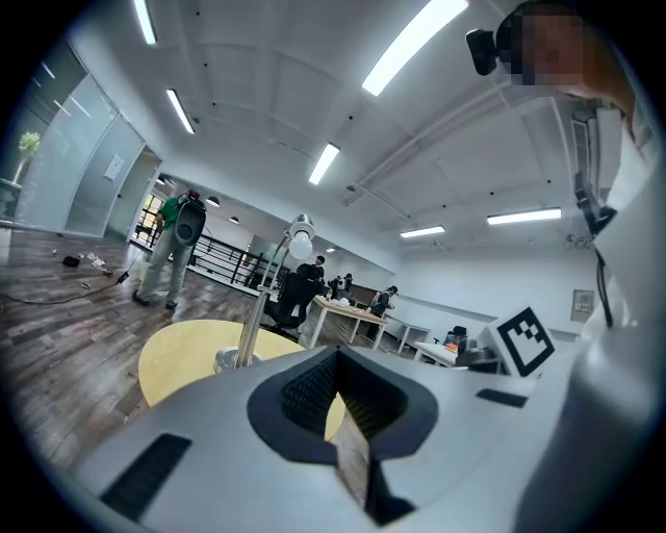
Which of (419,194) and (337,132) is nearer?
(337,132)

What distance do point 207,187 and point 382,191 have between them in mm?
4539

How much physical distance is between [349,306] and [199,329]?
2399 millimetres

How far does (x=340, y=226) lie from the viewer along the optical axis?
180.08 inches

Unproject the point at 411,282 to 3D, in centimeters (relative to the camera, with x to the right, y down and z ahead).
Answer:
(249.4, 47.4, 488.5)

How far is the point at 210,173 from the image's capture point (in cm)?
321.4

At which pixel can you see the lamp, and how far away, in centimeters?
(252, 332), 35.9 centimeters

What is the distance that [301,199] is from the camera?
4.114m

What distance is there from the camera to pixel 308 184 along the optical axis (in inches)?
162.24

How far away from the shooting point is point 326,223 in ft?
14.455

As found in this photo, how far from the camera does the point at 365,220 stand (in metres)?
4.867

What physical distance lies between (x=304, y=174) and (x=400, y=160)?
2.602 metres

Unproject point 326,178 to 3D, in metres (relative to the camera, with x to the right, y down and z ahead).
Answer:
(-0.261, -2.395, 3.840)

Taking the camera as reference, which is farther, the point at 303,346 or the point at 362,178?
the point at 362,178

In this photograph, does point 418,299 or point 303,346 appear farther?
point 418,299

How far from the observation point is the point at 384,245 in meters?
5.160

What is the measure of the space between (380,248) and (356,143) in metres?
3.286

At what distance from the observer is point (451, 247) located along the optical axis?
398.4cm
